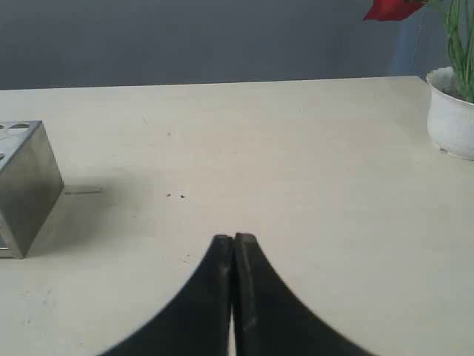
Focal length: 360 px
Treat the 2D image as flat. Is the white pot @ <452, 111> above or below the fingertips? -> Above
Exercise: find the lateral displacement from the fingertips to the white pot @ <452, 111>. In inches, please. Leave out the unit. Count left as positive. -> -10.4
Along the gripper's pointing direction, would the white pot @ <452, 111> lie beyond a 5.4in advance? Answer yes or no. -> Yes
